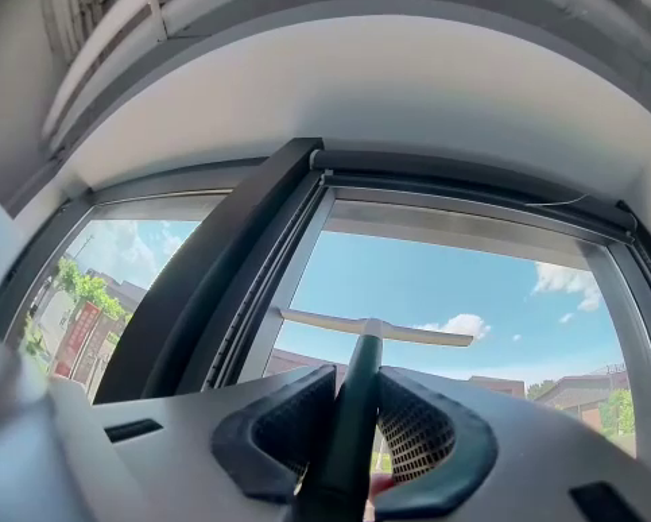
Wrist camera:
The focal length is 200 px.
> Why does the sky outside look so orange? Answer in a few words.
It isn't orange; it's blue.
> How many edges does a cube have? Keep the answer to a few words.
Twelve edges
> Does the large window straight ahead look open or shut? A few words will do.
It looks shut.
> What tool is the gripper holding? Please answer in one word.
Squeegee
> camera to pixel x=392, y=375 distance pls
(Unit: cm) Format: JSON
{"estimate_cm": 9.1}
> 4 cm — is pixel x=372, y=421 closer than that to the camera? Format: JSON
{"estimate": false}
> Can you estimate how far pixel x=372, y=421 is from the handle at x=351, y=403, in cm? Format: JSON
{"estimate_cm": 1.4}
